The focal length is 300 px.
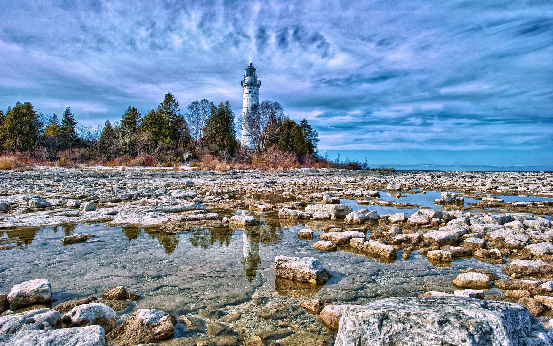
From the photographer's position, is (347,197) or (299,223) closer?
(299,223)

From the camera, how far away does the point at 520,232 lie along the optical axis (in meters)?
3.35

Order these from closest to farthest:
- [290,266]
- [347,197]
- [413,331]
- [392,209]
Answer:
[413,331] → [290,266] → [392,209] → [347,197]

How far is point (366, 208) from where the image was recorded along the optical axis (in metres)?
5.70

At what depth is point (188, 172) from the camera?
16.7 metres

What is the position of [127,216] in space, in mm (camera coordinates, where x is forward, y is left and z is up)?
(4344, 2147, -630)

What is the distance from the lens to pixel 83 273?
7.61 ft

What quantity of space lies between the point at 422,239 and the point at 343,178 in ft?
36.6

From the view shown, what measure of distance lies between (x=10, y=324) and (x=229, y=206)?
427 centimetres

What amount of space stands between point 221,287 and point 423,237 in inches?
90.5

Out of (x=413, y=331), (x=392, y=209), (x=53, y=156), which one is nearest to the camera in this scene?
(x=413, y=331)

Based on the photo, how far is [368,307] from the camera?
44.9 inches

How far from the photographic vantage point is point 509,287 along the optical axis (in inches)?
81.0

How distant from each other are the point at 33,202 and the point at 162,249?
3.51m

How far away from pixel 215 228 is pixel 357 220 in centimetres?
191

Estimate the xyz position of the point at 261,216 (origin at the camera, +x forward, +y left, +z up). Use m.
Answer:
(4.71, 0.23, -0.68)

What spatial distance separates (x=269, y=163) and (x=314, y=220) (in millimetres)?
17097

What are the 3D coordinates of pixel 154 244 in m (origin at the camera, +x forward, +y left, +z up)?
(3.14, 1.27, -0.74)

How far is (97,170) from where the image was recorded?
17797mm

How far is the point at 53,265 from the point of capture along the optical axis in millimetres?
2477

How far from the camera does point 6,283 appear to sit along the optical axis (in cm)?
211

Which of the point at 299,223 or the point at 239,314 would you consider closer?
the point at 239,314

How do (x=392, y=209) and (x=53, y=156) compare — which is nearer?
(x=392, y=209)
